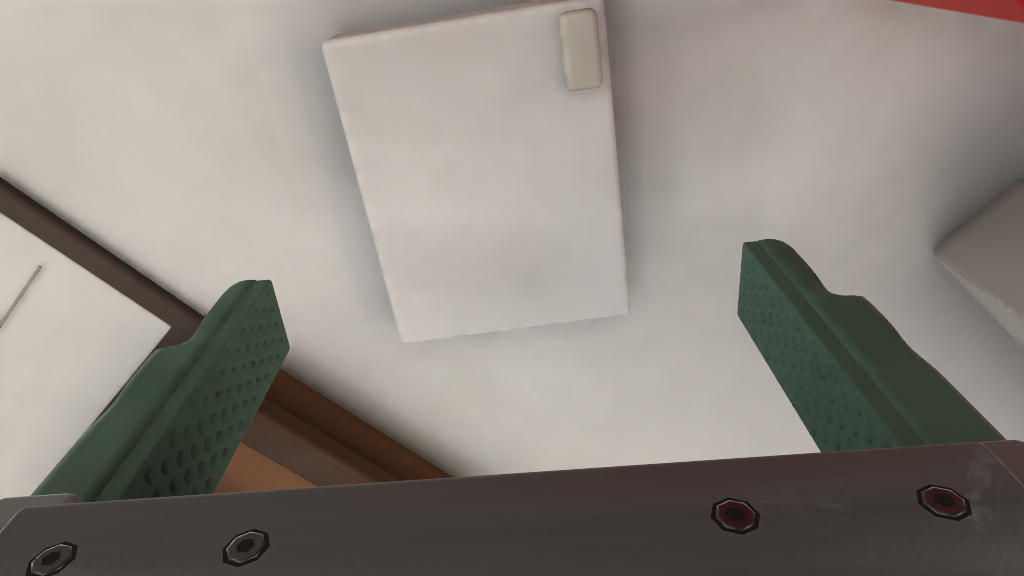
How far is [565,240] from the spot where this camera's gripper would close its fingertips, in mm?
45

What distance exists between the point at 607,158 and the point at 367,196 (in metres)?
0.070

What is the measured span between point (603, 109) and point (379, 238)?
75mm

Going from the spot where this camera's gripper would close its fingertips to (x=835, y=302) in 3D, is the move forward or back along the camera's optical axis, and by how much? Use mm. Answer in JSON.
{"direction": "back", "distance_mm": 36}

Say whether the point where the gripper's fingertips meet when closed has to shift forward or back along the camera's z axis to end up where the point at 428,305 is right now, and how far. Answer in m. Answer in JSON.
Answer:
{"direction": "forward", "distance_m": 0.049}

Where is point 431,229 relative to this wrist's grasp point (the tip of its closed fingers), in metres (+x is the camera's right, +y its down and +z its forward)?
(-0.023, -0.019, 0.037)

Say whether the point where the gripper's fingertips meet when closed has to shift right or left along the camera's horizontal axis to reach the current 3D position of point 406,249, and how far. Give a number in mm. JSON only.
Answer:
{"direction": "left", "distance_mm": 31}

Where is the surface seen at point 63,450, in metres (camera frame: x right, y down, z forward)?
(-0.168, 0.061, 0.253)

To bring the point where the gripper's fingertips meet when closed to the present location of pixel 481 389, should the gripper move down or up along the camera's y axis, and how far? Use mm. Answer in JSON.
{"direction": "down", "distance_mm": 35}

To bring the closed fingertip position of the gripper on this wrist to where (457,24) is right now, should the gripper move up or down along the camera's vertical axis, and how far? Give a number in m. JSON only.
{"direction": "up", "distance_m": 0.070}

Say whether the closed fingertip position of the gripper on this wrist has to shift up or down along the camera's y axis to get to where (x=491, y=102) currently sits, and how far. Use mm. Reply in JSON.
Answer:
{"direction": "up", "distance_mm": 52}

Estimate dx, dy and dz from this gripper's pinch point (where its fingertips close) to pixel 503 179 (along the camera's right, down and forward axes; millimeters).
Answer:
(-1, -33, 30)

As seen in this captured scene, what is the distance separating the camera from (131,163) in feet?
0.680

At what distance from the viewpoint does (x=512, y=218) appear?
0.199 metres

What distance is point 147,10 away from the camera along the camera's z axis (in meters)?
0.187

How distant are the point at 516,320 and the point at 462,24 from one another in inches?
3.52

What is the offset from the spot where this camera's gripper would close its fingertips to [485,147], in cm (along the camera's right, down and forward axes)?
(-0.6, -4.1, 2.5)

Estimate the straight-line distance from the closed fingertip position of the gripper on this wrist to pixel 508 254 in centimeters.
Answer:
4.2

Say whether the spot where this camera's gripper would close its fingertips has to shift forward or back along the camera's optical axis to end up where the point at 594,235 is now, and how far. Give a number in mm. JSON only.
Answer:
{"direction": "forward", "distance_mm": 38}

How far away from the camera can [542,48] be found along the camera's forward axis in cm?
17.7
